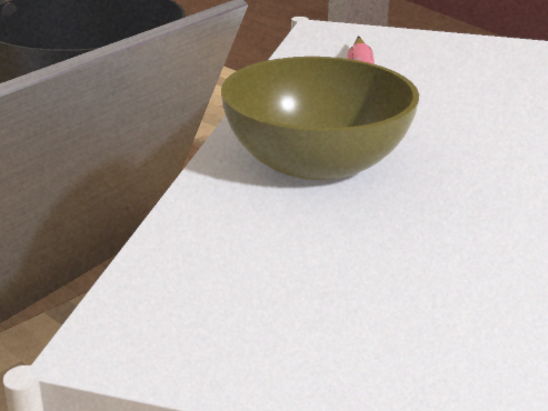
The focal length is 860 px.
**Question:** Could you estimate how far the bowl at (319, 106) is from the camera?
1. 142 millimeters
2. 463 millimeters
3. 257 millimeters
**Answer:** 2

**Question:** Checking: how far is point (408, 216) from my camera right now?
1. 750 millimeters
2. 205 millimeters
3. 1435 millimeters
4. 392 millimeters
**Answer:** 4

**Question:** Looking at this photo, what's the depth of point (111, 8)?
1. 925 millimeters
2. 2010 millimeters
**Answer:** 1

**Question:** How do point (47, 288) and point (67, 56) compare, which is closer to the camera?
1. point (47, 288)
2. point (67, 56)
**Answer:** 1

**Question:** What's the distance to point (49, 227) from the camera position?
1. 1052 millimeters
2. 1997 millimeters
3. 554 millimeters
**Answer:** 3

